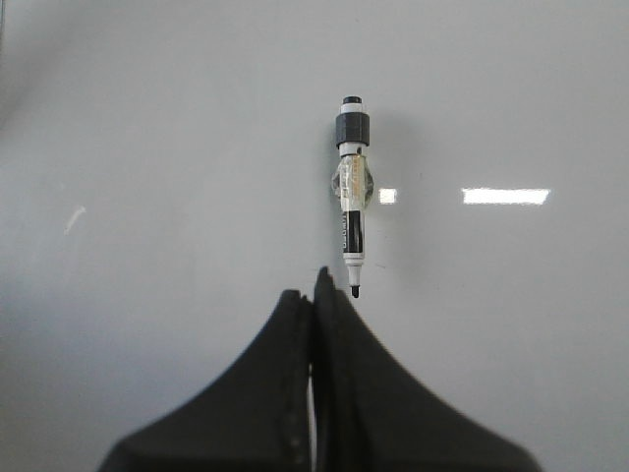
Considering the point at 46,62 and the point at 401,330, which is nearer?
the point at 401,330

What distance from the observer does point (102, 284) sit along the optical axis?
1.219 feet

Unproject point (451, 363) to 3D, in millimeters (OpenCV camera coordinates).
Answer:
(98, 107, 347)

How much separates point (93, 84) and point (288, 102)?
0.510 ft

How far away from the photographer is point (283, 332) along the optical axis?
0.326ft

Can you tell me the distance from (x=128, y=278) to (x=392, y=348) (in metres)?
0.205

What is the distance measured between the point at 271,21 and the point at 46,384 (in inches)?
13.06

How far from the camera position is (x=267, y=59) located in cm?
37.1

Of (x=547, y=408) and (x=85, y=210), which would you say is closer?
(x=547, y=408)

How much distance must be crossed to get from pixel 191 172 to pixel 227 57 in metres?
0.093

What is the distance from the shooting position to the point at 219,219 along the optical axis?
14.34 inches

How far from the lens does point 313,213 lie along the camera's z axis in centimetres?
35.9

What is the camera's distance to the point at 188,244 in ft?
1.199

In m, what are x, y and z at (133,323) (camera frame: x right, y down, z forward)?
(-0.139, 0.083, 0.369)

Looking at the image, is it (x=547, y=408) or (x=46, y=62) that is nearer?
(x=547, y=408)

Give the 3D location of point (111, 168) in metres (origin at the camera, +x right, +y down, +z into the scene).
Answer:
(-0.157, -0.035, 0.374)

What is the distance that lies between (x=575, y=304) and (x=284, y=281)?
0.676ft

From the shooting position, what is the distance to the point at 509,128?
0.352 meters

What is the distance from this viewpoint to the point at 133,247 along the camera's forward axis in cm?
36.9

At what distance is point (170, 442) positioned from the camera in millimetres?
57

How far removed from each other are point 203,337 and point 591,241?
0.288 metres
